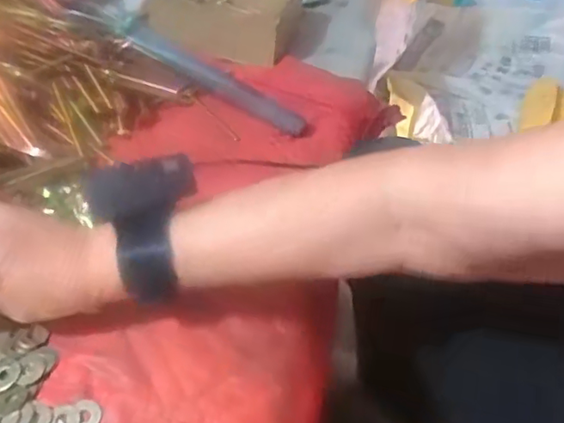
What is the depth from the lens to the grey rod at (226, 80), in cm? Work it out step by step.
Opposite edges: (124, 27), (304, 133)
Actual span across the line of sight ≈ 23.2 cm
Apparent span = sqrt((304 - 124)^2 + (133 - 27)^2) = 209 px
Focal length ≈ 560 px
Depth = focal length * actual span / apparent span = 560 * 23.2 / 209 = 62.2 cm
